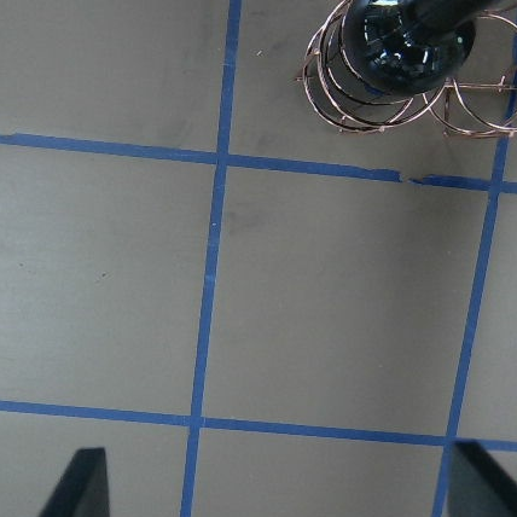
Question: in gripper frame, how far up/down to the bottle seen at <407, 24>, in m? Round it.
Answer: Move 0.16 m up.

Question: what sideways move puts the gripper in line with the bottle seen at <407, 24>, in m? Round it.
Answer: Something like 0.08 m right.

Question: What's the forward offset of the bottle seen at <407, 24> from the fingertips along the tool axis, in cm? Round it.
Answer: 14 cm along the approach axis.

